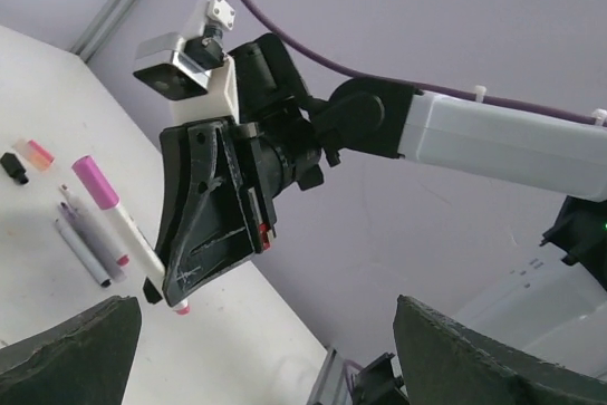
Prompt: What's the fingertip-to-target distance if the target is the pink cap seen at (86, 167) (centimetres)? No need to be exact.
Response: 15 cm.

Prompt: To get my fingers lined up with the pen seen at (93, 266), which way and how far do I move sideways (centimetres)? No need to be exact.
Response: Left 17 cm.

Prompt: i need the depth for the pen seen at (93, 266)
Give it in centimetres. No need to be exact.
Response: 43 cm.

